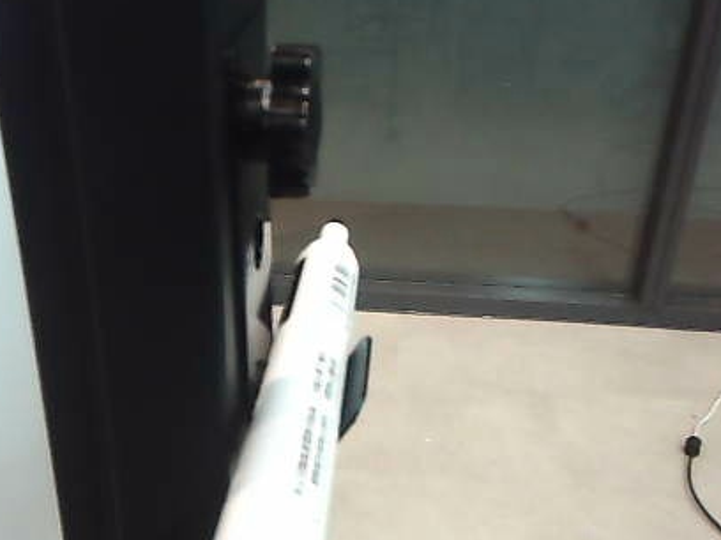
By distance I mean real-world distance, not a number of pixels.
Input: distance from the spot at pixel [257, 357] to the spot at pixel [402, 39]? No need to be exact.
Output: 1.7 meters
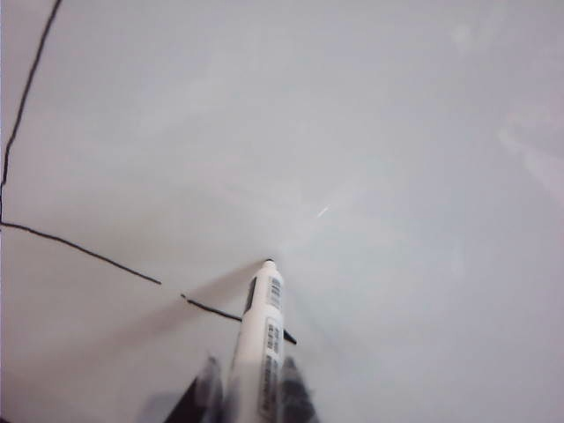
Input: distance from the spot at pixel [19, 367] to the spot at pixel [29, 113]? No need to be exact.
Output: 0.2 meters
